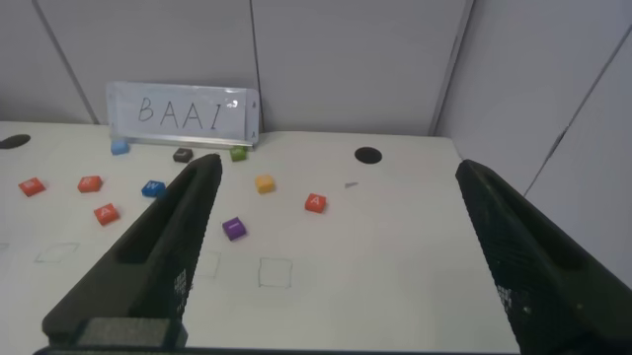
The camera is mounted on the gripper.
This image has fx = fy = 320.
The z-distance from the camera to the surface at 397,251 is 0.515 meters.
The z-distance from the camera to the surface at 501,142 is 0.557 meters.
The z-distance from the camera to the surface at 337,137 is 0.745 meters.
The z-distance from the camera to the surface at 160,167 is 0.661 meters.
